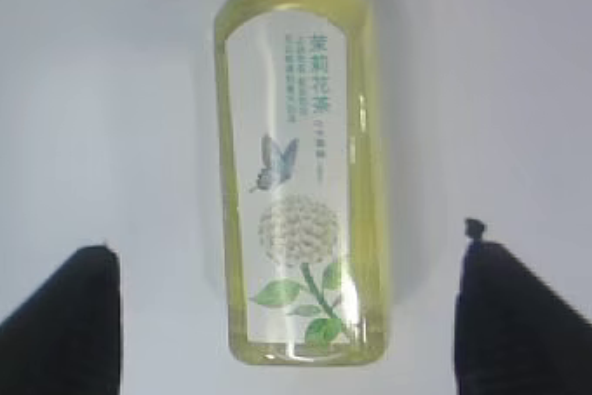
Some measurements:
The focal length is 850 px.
### How much does the wrist need to advance for the fingertips to be even with the bottle at [293, 30]?
[A] 34.5 cm
[B] 19.3 cm
[C] 61.5 cm
[D] 10.8 cm
[B] 19.3 cm

### Relative to my fingertips, how far to the side is the bottle at [293, 30]?
right by 0.4 cm

